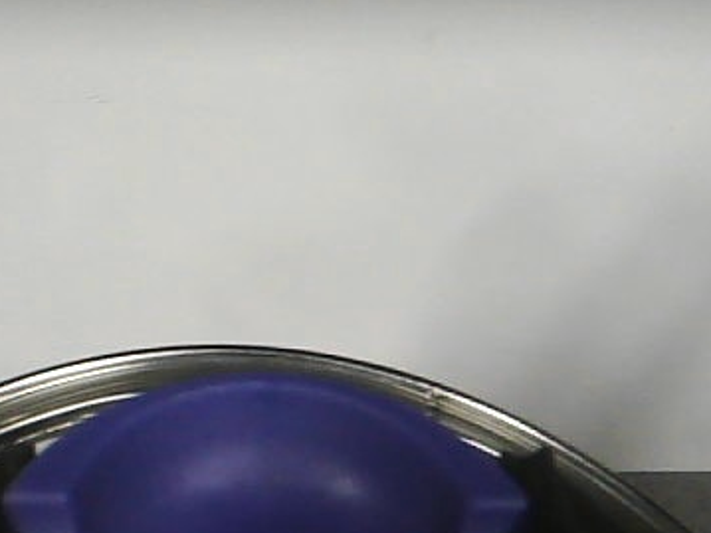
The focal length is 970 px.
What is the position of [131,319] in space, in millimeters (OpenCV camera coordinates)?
(-100, 24, 430)

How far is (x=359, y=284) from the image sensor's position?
43.2cm

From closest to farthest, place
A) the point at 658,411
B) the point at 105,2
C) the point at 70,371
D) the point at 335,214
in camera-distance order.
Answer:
the point at 70,371 < the point at 105,2 < the point at 335,214 < the point at 658,411

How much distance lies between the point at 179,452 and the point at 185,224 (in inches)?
11.91

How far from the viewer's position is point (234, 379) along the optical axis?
11.7 cm

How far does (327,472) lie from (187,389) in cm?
1.9

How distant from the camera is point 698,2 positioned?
0.377 m

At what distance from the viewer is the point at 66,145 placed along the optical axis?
37.9 cm

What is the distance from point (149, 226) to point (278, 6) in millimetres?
108

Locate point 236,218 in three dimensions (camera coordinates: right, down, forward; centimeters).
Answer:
(-5.0, -2.0, 40.7)

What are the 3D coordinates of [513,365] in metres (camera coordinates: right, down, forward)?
(0.074, 0.046, 0.467)

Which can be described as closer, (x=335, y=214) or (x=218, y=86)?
(x=218, y=86)

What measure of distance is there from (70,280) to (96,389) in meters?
0.249

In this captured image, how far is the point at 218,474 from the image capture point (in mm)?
110

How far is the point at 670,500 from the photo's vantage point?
1.656ft

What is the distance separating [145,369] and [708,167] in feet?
0.997

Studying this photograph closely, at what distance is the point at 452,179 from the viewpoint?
407 mm

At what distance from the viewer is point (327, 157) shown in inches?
15.55

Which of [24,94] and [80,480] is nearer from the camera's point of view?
[80,480]

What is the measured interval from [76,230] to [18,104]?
0.197 ft

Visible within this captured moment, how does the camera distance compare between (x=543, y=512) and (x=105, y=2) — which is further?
(x=105, y=2)

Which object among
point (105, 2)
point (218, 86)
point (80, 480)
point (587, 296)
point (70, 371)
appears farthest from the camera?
point (587, 296)

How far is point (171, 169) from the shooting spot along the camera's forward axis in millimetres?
391
